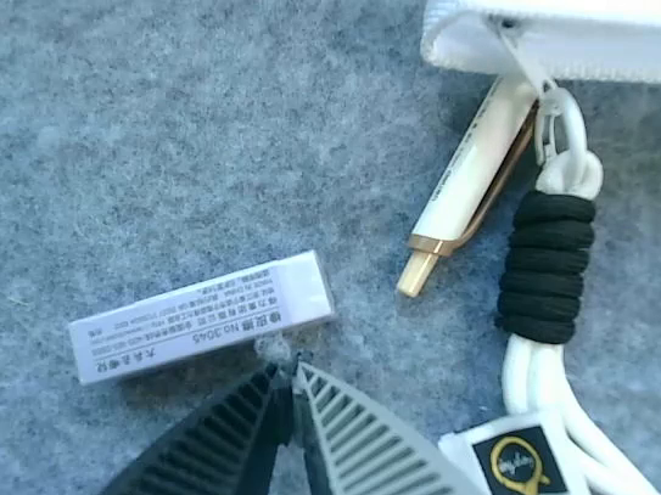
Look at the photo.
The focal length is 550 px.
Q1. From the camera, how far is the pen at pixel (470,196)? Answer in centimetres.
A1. It's about 12.6 centimetres away.

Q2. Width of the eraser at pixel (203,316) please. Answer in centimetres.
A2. I'd say 1.5 centimetres.

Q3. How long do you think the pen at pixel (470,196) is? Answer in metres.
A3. About 0.055 metres, I think.

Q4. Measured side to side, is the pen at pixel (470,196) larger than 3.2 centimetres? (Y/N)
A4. N

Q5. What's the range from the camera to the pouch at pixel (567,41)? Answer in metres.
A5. Depth: 0.108 metres.

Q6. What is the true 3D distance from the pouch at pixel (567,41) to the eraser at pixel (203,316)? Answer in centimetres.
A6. Best guess: 9.3 centimetres.

